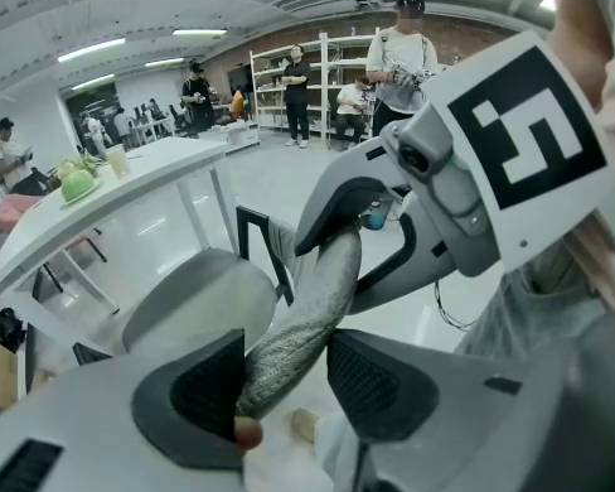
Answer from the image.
Query: camera to pixel 126,172 longer than camera to pixel 231,86? (yes/no)
Result: no
Query: What's the straight distance from pixel 126,172 over to pixel 258,203 in metres?
Result: around 1.37 meters
Query: Would you say pixel 258,203 lies more than 0.8 meters from where the camera is? (yes/no)
Result: yes
Query: Can you tell how far pixel 305,105 is from the camera in metres?
Result: around 2.64 meters
Query: distance camera pixel 406,273
I need it in metres.
Result: around 0.12 meters
Query: In this picture, how far from the camera is pixel 426,203 in metres?
Result: around 0.11 meters
Query: What's the depth of pixel 246,130 in this frame in metres?
Result: around 2.90 meters
